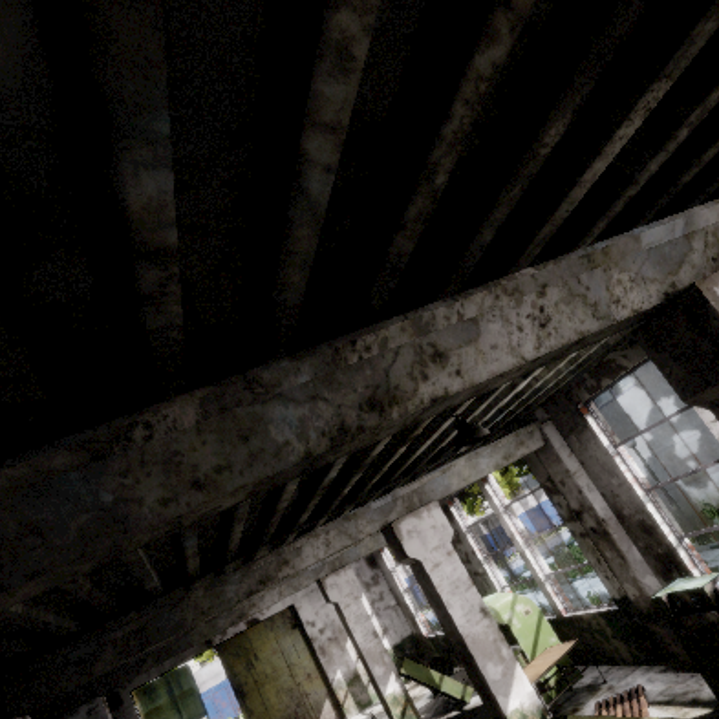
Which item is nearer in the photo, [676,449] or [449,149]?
[449,149]

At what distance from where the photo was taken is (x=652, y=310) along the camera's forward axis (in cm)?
349

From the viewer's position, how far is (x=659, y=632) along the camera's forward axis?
8995 mm

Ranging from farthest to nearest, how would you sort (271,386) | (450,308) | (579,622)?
(579,622), (450,308), (271,386)

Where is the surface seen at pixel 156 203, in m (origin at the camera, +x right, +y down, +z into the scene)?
(-0.55, -0.42, 1.60)

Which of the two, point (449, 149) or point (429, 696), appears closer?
point (449, 149)

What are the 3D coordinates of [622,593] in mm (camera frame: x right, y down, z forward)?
(4408, 3958, 9788)

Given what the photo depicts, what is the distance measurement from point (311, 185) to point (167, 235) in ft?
1.56

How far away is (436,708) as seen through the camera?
13.7m

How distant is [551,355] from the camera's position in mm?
3184

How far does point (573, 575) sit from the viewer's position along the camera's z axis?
2189cm

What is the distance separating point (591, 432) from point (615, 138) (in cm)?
734

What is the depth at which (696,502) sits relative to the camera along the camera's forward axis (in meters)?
20.2

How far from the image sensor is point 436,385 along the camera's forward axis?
2778 mm

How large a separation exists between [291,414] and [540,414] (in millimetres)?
8232

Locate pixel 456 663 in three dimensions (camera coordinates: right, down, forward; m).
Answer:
(2.86, 9.06, 16.96)

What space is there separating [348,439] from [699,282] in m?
2.23

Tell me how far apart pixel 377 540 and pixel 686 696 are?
7.56 metres

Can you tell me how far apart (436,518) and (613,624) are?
4354mm

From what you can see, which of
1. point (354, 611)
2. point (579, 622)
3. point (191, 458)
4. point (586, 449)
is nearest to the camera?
point (191, 458)

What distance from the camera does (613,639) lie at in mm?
10371

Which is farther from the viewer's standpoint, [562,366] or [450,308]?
[562,366]

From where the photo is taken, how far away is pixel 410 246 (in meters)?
2.56
